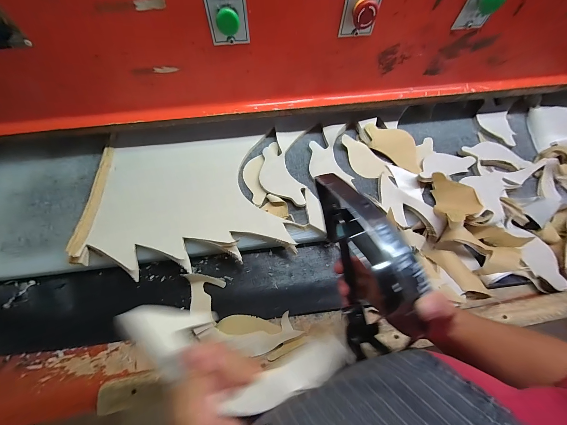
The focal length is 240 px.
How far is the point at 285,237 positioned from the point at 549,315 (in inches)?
18.71

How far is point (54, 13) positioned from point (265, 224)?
0.440 m

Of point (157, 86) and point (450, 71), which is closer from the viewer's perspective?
point (157, 86)

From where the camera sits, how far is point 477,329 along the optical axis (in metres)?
0.282

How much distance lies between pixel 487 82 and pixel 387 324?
1.937 feet

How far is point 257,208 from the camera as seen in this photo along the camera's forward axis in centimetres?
49.6

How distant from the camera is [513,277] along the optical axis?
46.3 centimetres

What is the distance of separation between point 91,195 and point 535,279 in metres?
0.888

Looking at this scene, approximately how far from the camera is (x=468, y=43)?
17.87 inches

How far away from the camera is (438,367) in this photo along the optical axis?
0.205 m

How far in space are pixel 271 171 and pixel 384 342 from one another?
1.257 ft

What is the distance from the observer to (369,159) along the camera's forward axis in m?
0.564

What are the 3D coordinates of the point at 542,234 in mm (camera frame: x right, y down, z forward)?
(547, 46, 503)

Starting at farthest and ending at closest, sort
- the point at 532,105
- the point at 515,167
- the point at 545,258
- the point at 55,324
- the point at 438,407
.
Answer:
the point at 532,105, the point at 515,167, the point at 545,258, the point at 55,324, the point at 438,407

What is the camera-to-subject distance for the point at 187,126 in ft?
1.685

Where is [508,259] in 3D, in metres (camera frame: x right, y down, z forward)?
(0.432, 0.090, 0.458)

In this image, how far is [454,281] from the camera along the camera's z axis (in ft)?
1.491

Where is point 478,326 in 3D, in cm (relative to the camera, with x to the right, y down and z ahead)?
(23.2, 13.5, 28.3)

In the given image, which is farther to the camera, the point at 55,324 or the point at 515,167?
the point at 515,167

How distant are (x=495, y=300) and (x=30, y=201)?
3.163 ft

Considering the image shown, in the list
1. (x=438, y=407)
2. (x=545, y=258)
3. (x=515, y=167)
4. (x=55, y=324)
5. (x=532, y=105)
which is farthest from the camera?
(x=532, y=105)

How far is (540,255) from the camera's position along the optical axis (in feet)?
1.580

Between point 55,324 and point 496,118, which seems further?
point 496,118
